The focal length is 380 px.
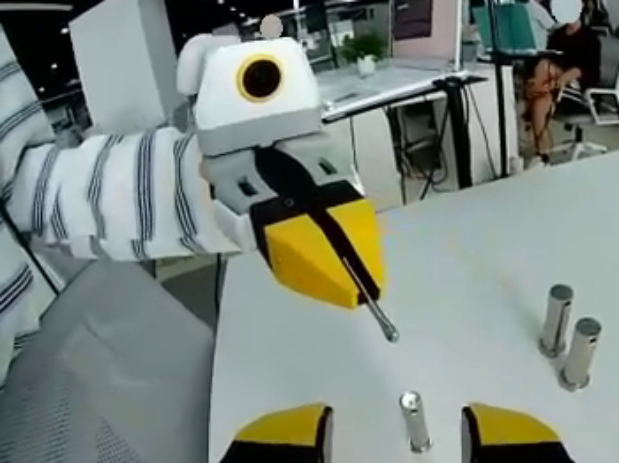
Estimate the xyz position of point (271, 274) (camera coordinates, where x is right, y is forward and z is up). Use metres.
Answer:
(-0.052, 0.501, -0.057)

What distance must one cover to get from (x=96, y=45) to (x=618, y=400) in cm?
497.0

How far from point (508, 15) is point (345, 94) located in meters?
1.39

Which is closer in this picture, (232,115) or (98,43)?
(232,115)

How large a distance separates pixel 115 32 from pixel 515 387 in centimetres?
478.9

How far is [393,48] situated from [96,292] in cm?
81.2

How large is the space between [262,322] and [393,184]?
5.656 ft

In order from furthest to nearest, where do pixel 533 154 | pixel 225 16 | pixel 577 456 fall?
1. pixel 225 16
2. pixel 533 154
3. pixel 577 456

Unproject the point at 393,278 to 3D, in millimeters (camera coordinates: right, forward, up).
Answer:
(96, 422, -54)

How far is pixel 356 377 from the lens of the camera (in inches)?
12.25

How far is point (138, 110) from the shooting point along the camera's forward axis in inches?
155.44

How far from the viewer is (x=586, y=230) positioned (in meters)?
0.39

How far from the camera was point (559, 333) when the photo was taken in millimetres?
245

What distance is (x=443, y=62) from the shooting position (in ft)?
1.92

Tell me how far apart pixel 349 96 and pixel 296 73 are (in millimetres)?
448

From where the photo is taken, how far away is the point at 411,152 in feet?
9.14

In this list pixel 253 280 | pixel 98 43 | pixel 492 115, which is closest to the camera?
pixel 253 280

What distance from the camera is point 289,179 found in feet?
0.70

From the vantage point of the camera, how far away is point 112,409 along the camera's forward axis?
0.27 m

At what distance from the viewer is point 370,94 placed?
1.892ft

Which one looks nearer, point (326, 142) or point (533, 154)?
point (326, 142)

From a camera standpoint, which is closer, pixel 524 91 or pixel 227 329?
pixel 227 329

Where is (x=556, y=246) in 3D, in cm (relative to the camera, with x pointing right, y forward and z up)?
(29.2, 37.9, -1.6)
